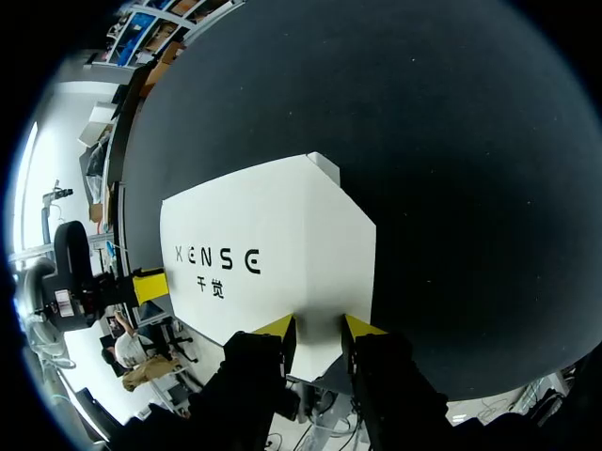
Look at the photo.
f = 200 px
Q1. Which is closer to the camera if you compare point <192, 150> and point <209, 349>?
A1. Point <192, 150> is closer.

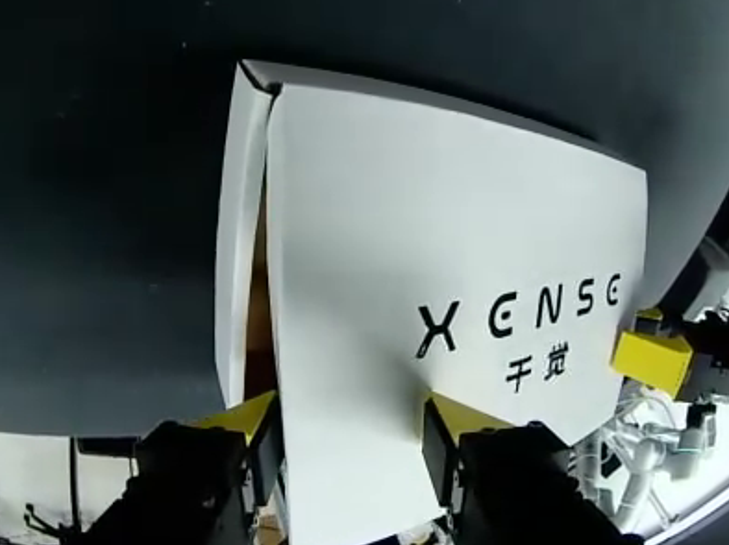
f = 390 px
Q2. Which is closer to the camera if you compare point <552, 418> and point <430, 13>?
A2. Point <430, 13> is closer.

